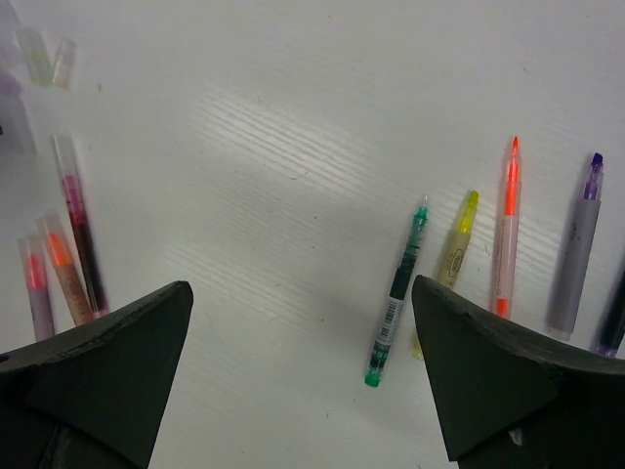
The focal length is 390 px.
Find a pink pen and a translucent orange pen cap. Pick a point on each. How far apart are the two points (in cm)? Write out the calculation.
Pink pen: at (31, 248), depth ≈ 28.8 cm
Translucent orange pen cap: at (51, 229), depth ≈ 28.4 cm
Gap across the image ≈ 2.3 cm
Depth gap = 28.8 - 28.4 = 0.4 cm
Total distance = sqrt(gap across the image^2 + depth gap^2) = sqrt(2.3^2 + 0.4^2) = 2.3 cm
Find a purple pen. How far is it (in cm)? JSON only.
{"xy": [569, 285], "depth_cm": 21.5}
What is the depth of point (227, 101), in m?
0.252
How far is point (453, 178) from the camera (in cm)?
22.8
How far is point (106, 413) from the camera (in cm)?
8.9
